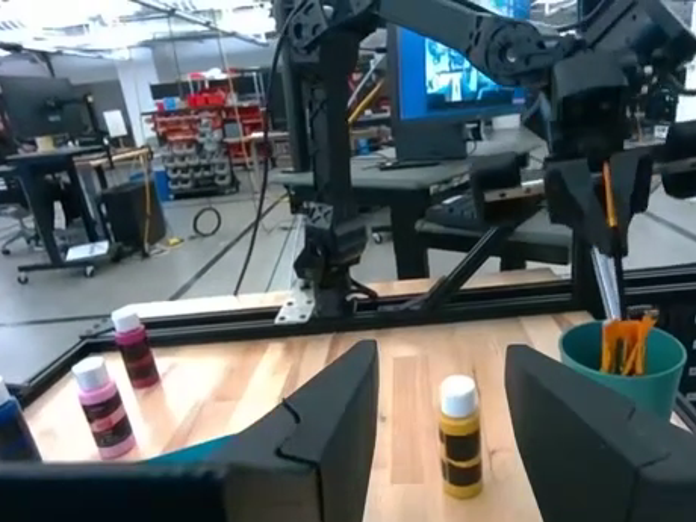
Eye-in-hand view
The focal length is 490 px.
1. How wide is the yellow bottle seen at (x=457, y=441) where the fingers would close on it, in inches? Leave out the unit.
1.2
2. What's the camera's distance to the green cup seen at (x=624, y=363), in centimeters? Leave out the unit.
33.8
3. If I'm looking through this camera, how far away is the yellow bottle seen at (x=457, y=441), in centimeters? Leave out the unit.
37.6
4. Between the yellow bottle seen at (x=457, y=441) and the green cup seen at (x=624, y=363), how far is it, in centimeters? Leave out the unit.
13.4
